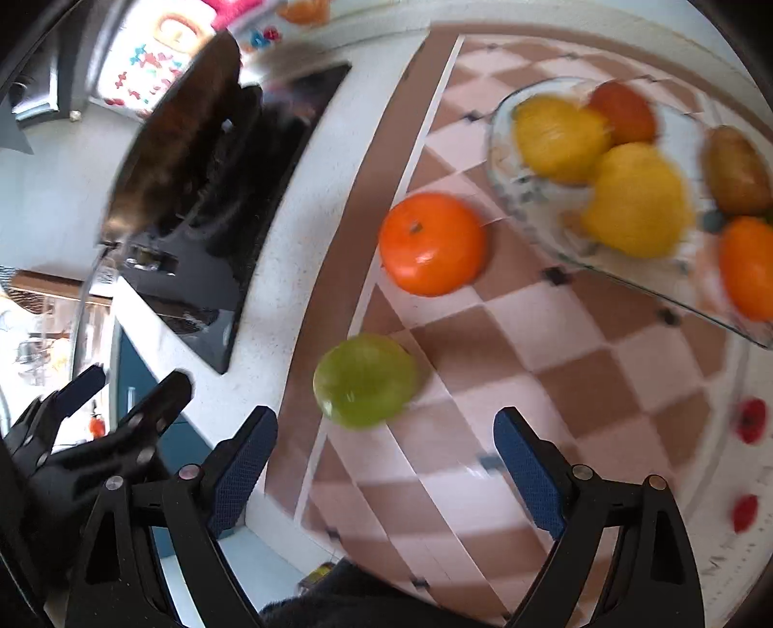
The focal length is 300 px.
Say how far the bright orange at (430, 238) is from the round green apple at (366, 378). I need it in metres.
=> Somewhere around 0.079 m.
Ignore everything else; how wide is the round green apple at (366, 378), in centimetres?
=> Best guess: 5.8 cm.
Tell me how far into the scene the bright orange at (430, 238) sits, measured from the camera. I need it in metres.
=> 0.145 m or so.
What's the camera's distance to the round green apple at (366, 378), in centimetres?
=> It's roughly 15.5 cm from the lens.
